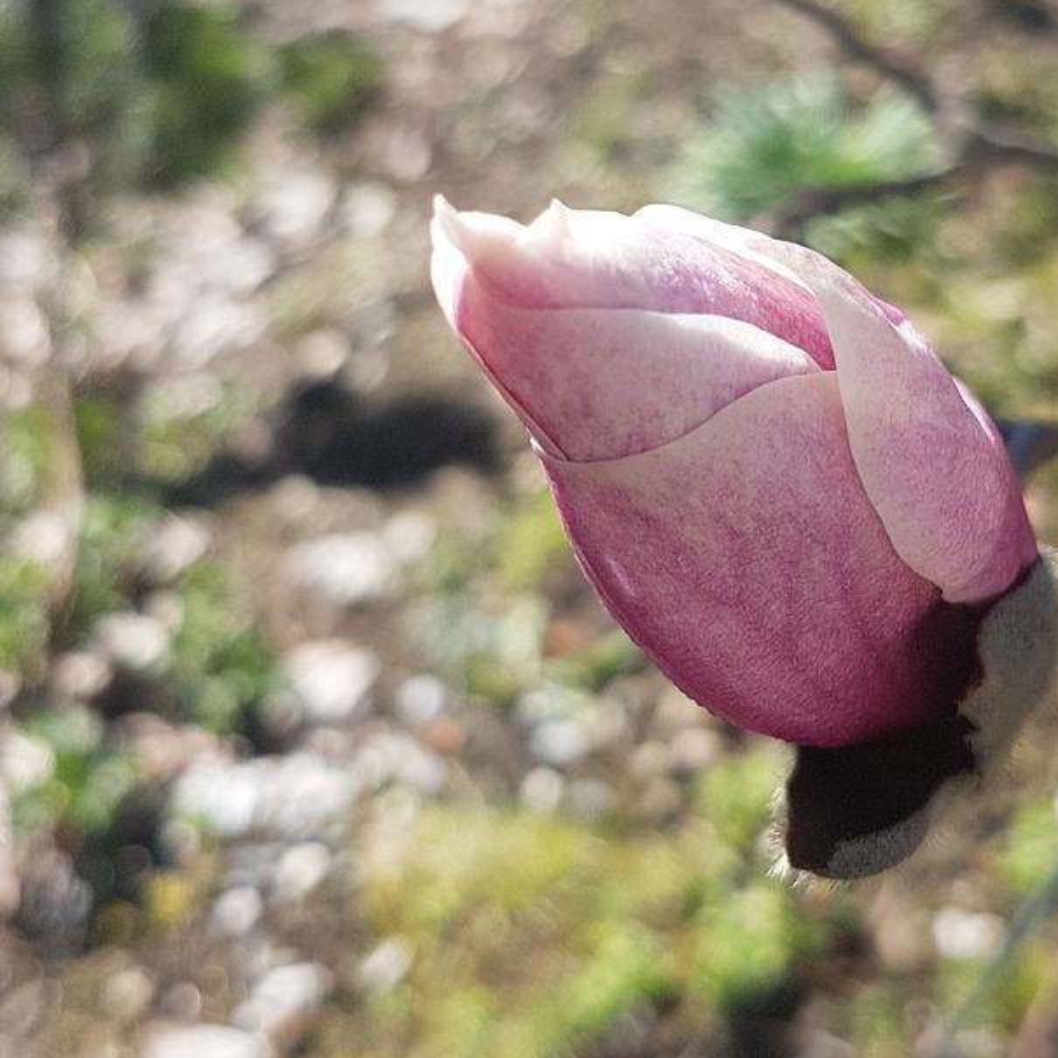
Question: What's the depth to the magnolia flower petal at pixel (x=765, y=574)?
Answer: 23.2 cm.

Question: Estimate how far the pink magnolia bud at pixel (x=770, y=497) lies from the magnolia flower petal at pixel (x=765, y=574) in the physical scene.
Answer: 0.8 cm.

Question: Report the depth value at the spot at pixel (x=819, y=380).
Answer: 23.0 cm.

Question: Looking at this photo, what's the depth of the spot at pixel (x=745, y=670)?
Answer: 23.8 cm.

